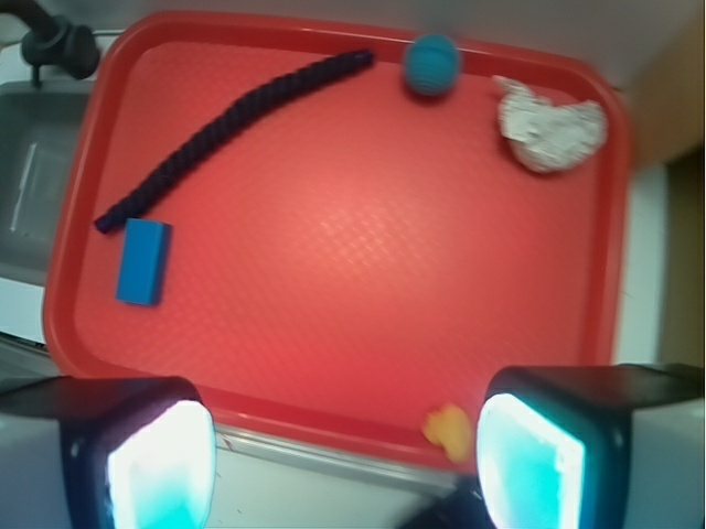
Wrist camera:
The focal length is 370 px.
Q: I want to know how far the spot at pixel x=641, y=339 is from the camera. Round it. Answer in a sentence.
A: The camera sees the spot at pixel x=641, y=339 at a depth of 26 cm.
Q: What's the depth to the spot at pixel x=131, y=225? Round it. Answer in a sentence.
A: Relative to the camera, the spot at pixel x=131, y=225 sits at a depth of 28 cm.
Q: Please estimate how far the spot at pixel x=232, y=187 lies from the spot at pixel x=546, y=301. Round it. Answer in a sentence.
A: In the real scene, the spot at pixel x=232, y=187 and the spot at pixel x=546, y=301 are separated by 25 cm, point to point.
Q: Find the distance between the spot at pixel x=641, y=339 and the spot at pixel x=196, y=255. Round it. Answer in a sentence.
A: The distance from the spot at pixel x=641, y=339 to the spot at pixel x=196, y=255 is 35 cm.
Q: please estimate depth for the spot at pixel x=335, y=339
Round it. Answer in a sentence.
A: The z-distance from the camera to the spot at pixel x=335, y=339 is 27 cm.
Q: Work out how far the spot at pixel x=335, y=339 is from the spot at pixel x=430, y=202. Round it. Answer in a sentence.
A: The distance from the spot at pixel x=335, y=339 to the spot at pixel x=430, y=202 is 13 cm.
